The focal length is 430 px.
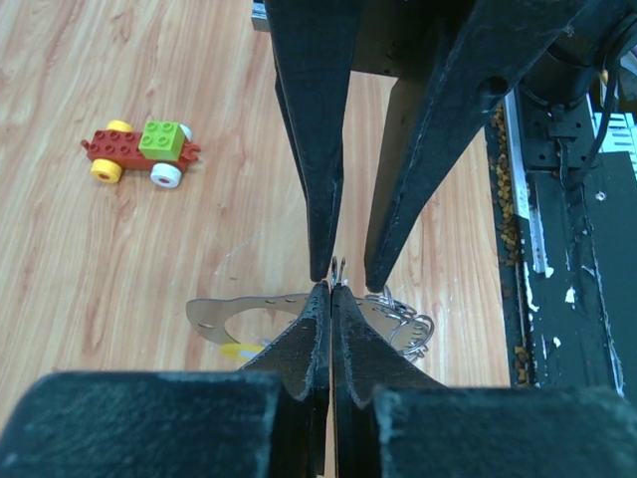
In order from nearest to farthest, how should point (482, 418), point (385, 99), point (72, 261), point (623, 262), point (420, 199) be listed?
point (482, 418) → point (420, 199) → point (623, 262) → point (72, 261) → point (385, 99)

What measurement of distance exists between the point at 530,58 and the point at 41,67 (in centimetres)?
60.0

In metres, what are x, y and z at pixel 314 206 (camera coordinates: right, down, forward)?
(-0.001, -0.009, 0.127)

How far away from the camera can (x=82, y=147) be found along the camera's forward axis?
473 millimetres

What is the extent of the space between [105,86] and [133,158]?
14.3 centimetres

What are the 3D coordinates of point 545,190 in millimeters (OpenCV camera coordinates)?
(221, -47, 407)

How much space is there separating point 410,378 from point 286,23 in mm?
74

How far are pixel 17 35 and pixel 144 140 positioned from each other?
305 millimetres

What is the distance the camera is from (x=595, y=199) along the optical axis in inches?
15.52

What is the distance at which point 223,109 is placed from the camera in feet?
1.570

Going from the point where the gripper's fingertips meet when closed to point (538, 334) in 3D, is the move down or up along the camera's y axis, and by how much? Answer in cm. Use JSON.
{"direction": "down", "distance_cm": 6.2}

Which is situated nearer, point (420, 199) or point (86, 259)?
point (420, 199)

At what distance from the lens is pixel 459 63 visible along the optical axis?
9.3 centimetres

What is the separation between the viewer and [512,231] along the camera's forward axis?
1.345 ft

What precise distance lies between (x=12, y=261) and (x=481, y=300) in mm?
443

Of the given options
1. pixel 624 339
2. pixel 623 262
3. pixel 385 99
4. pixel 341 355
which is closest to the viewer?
pixel 341 355

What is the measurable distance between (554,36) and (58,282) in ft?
1.463

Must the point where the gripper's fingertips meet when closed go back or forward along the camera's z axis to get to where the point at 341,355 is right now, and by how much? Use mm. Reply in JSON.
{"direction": "back", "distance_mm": 62}

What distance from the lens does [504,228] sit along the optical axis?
41.3cm

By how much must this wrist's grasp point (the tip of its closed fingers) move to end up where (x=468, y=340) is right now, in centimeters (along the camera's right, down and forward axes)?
(12.2, 6.7, 20.9)

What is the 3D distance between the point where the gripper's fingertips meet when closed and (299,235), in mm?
263

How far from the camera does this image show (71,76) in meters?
0.517

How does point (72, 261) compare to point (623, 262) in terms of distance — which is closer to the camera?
point (623, 262)

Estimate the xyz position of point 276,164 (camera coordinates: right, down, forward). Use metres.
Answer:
(-0.043, -0.076, 0.444)

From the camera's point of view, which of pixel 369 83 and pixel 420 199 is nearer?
pixel 420 199

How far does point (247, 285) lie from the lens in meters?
0.395

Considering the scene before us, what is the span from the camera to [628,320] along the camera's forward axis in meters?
0.349
